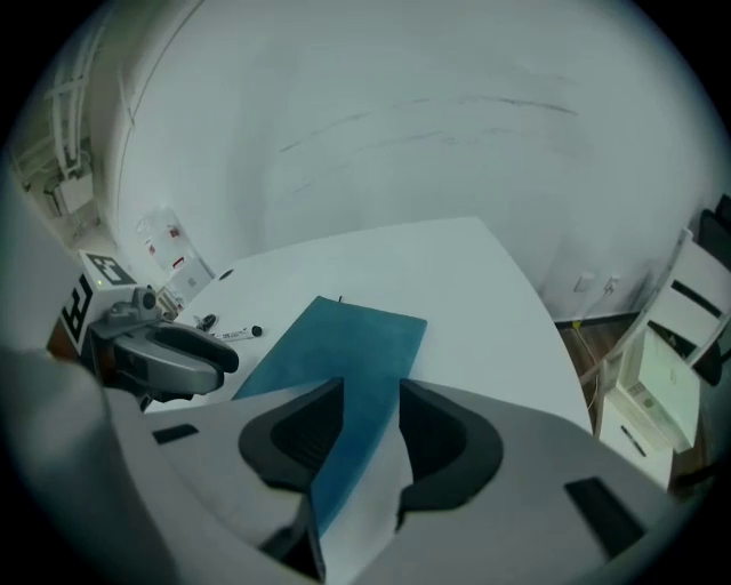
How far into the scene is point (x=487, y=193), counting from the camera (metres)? 0.442
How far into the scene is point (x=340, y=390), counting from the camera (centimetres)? 10.0
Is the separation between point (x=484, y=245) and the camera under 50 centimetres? yes
